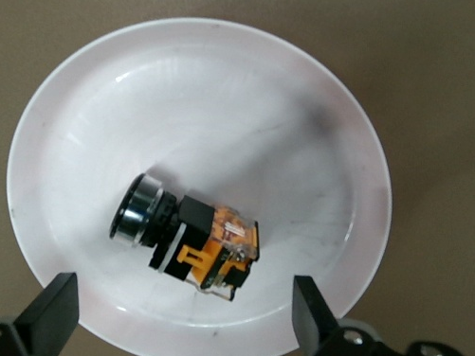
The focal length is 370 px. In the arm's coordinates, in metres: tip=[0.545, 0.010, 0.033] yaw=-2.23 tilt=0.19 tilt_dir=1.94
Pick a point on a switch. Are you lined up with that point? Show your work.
Switch: pixel (191, 240)
Spot straight below the gripper: (190, 277)
Error right in the image: about 0.001 m
Error up in the image: about 0.020 m
Image right, in the arm's axes = (cos(yaw), sin(yaw)) = (cos(-2.23), sin(-2.23)) = (-0.612, -0.790)
Image up, in the arm's axes = (-sin(yaw), cos(yaw)) = (0.790, -0.612)
Move = error right * image right + error up * image up = 0.001 * (-0.612, -0.790) + 0.020 * (0.790, -0.612) = (0.015, -0.013) m
Goal = tip + move = (0.545, 0.010) + (0.015, -0.013) = (0.560, -0.003) m
Distance to move = sqrt(0.015^2 + (-0.013)^2) = 0.01985 m
Lined up (within 0.02 m)? 0.01985 < 0.02, so yes
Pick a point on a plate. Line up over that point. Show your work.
Plate: pixel (286, 112)
Spot straight below the gripper: (190, 277)
Error right in the image: about 0.043 m
Error up in the image: about 0.071 m
Image right, in the arm's axes = (cos(yaw), sin(yaw)) = (cos(-2.23), sin(-2.23)) = (-0.612, -0.790)
Image up, in the arm's axes = (-sin(yaw), cos(yaw)) = (0.790, -0.612)
Move = error right * image right + error up * image up = 0.043 * (-0.612, -0.790) + 0.071 * (0.790, -0.612) = (0.030, -0.077) m
Goal = tip + move = (0.545, 0.010) + (0.030, -0.077) = (0.575, -0.067) m
Distance to move = sqrt(0.030^2 + (-0.077)^2) = 0.083 m
Already lined up (within 0.02 m)? 0.083 >= 0.02, so no
